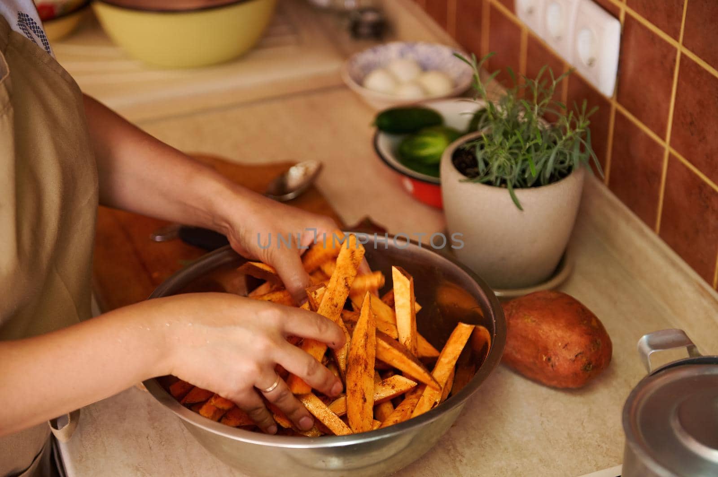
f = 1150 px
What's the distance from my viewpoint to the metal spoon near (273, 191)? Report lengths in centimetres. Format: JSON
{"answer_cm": 119.4}
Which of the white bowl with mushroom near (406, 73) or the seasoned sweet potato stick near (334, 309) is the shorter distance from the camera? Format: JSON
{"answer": "seasoned sweet potato stick"}
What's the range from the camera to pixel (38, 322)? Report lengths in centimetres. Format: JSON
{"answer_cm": 91.0}
